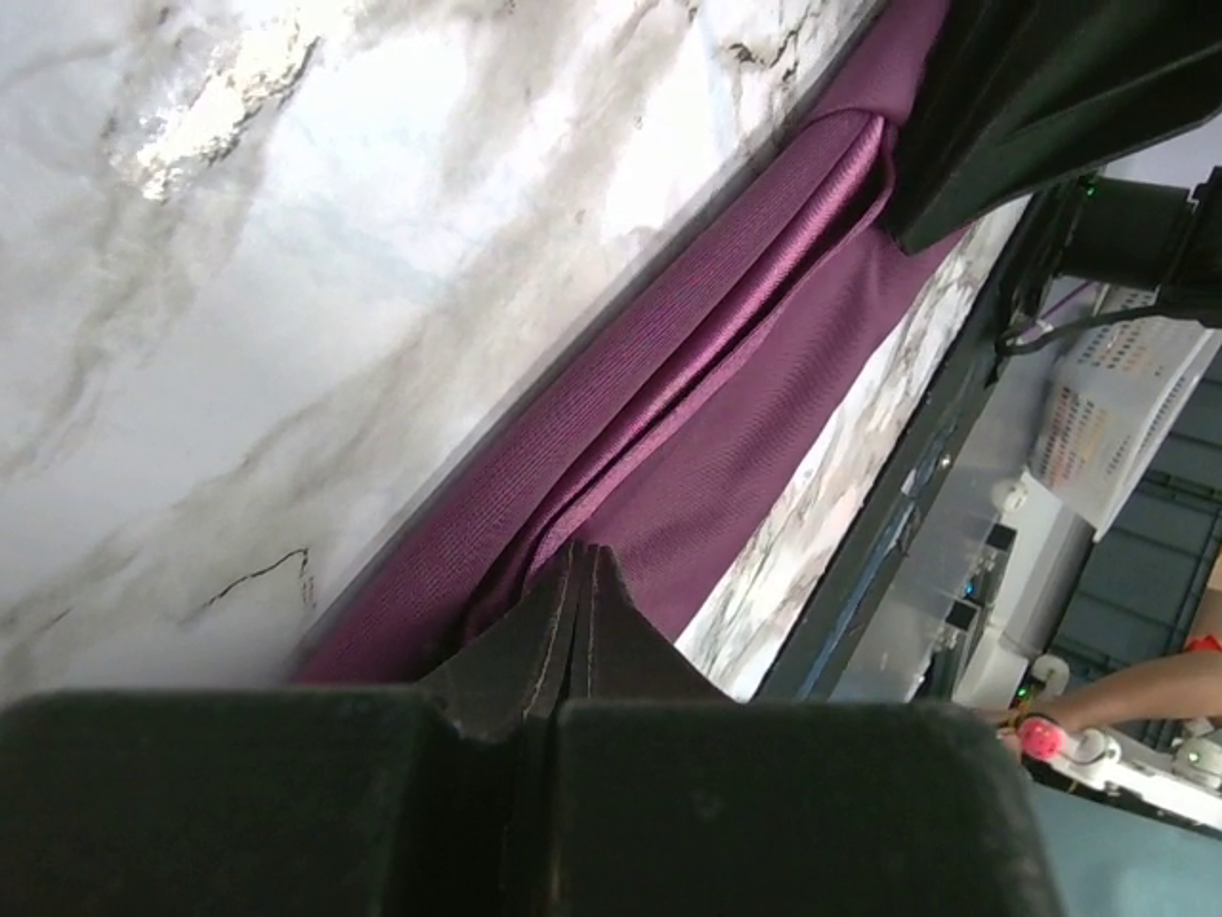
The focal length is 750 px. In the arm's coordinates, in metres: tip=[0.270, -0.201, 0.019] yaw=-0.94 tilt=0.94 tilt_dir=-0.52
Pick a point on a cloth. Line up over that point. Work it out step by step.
Cloth: pixel (663, 444)
Going straight down, the gripper lands at: (555, 547)
Error right in the picture ≈ 0.028 m
Error up in the picture ≈ 0.014 m
Picture right, in the arm's axes = (cos(yaw), sin(yaw)) = (cos(-0.94), sin(-0.94)) = (0.590, -0.808)
Picture up, in the arm's axes = (-sin(yaw), cos(yaw)) = (0.808, 0.590)
Move = error right × picture right + error up × picture up = 0.028 × (0.590, -0.808) + 0.014 × (0.808, 0.590) = (0.028, -0.014) m
New position = tip + move = (0.270, -0.201) + (0.028, -0.014) = (0.298, -0.215) m
Distance to move = √(0.028² + (-0.014)²) = 0.031 m
Lined up before moving (within 0.02 m)? 0.031 ≥ 0.02, so no
